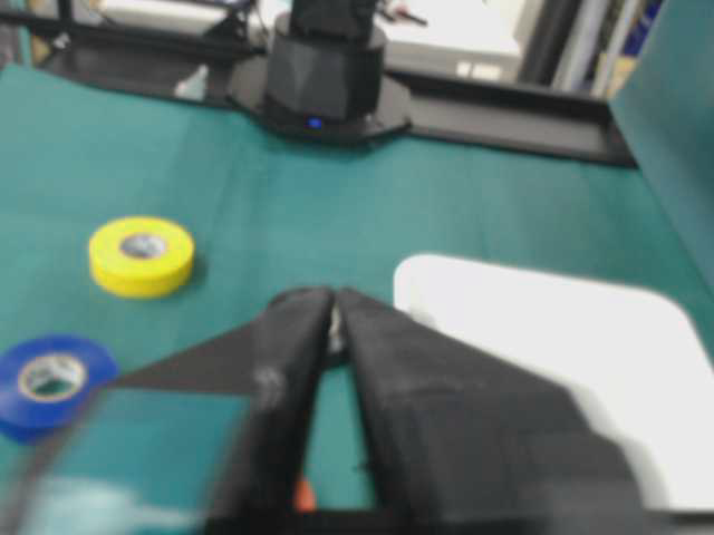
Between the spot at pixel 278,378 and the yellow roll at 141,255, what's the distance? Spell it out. forty-eight centimetres
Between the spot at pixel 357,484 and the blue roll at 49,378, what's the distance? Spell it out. twenty centimetres
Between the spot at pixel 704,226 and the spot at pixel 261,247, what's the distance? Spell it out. forty-four centimetres
